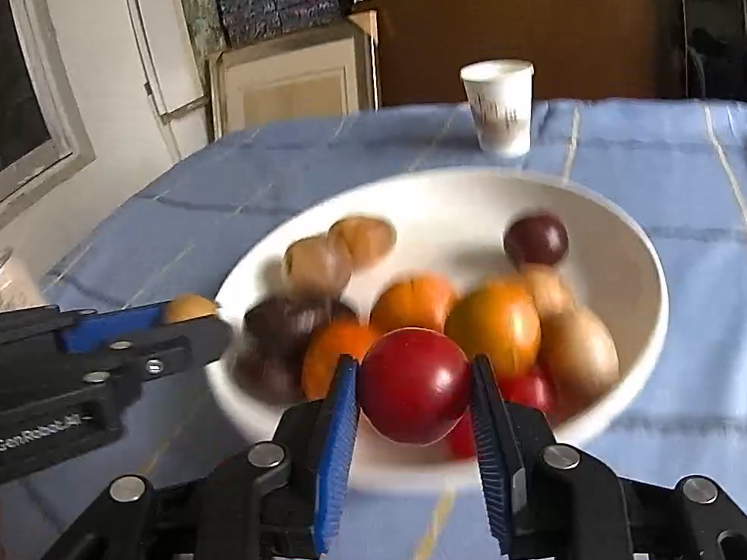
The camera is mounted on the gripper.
> Relative to the white bowl at (452, 217), is the paper cup at (498, 84) up or down in the image?
(a) up (b) down
a
> where is the paper cup at (498, 84) relative to the orange at (494, 320) in camera left/right, up/down, forward/back terms?
(a) 0.049 m left, then 0.183 m down, then 0.248 m forward (b) 0.049 m right, then 0.183 m up, then 0.248 m forward (c) 0.049 m left, then 0.183 m up, then 0.248 m forward (d) 0.049 m right, then 0.183 m down, then 0.248 m forward
b
> Relative to the white bowl at (452, 217), is the red tomato at (414, 378) closer to or farther from the camera?
(a) closer (b) farther
a
> Does the paper cup at (498, 84) measure narrower than 0.046 m?
(a) No (b) Yes
a
